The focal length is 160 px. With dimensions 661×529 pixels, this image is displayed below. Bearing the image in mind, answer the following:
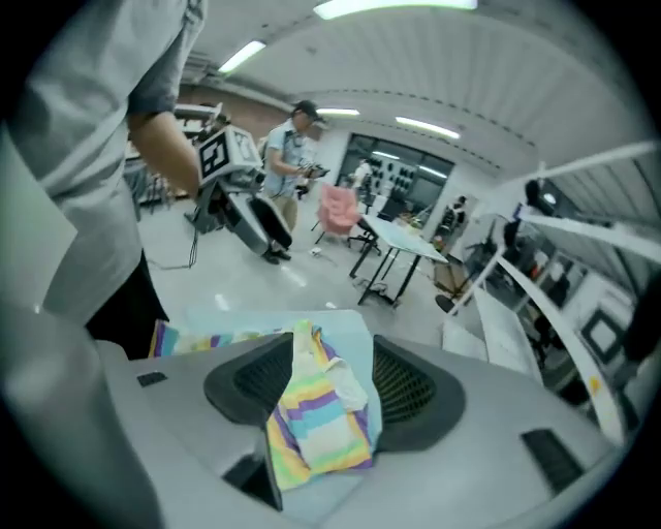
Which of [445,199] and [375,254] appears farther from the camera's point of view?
[445,199]

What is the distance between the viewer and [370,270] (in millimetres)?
2181

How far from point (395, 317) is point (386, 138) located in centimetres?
481.4

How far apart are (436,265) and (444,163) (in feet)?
9.339

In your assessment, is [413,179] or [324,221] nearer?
[324,221]

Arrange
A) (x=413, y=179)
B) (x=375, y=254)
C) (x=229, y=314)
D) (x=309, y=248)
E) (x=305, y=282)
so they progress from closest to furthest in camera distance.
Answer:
1. (x=229, y=314)
2. (x=305, y=282)
3. (x=309, y=248)
4. (x=375, y=254)
5. (x=413, y=179)

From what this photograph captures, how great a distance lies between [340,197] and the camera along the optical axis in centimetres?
246.4

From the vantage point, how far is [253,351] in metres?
0.075

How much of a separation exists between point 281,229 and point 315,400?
0.377m

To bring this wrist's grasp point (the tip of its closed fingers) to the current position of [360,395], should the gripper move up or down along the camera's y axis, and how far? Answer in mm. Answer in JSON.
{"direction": "down", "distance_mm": 289}

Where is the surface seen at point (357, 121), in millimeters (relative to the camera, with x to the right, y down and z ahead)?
(813, -4430, 3945)

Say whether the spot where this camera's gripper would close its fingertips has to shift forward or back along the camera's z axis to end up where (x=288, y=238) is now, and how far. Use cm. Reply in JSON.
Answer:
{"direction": "forward", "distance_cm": 15.4}

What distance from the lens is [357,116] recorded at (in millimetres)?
3457

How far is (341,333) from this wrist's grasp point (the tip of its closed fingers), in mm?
411

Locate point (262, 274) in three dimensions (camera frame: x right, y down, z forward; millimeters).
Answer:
(-714, 138, 1525)

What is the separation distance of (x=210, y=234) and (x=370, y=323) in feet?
7.534

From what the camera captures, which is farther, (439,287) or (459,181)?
(459,181)

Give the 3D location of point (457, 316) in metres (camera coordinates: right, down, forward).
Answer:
(1.773, 0.794, 1.802)

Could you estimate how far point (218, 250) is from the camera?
1611 mm

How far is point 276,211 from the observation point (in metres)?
0.259

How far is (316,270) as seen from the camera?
6.029ft

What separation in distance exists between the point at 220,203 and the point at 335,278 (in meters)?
1.656

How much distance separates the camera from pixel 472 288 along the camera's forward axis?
120.9 cm

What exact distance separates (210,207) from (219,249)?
1867mm

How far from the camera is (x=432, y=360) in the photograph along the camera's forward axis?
65mm

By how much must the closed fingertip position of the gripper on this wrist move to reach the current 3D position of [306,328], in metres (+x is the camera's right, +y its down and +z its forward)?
(-0.066, 0.136, 0.308)

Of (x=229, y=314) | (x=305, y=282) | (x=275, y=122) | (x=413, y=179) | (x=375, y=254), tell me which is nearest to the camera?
(x=229, y=314)
